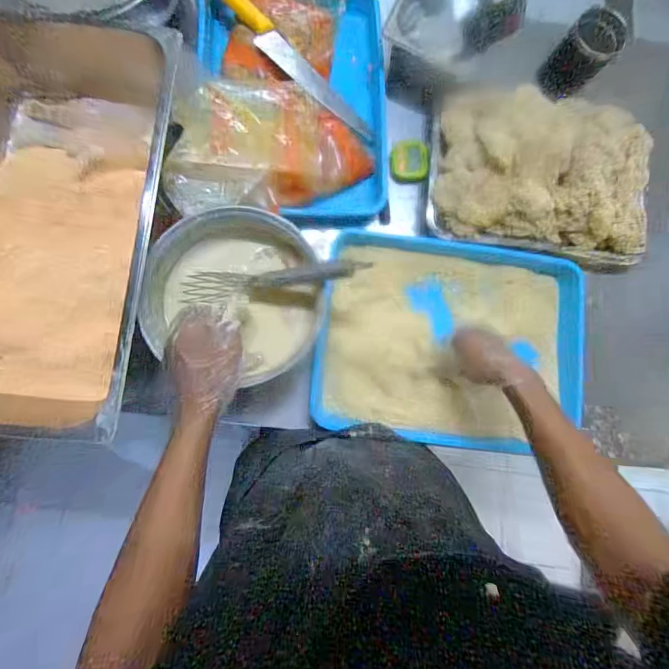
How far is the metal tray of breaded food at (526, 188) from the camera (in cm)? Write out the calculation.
Opposite edges: (429, 172), (650, 172)
Physical span ≈ 34.9 cm
Apparent span = 650 - 429 = 221 px
Focal length ≈ 390 px
Distance from the camera = focal length · physical span / apparent span = 390 · 34.9 / 221 = 61.6 cm
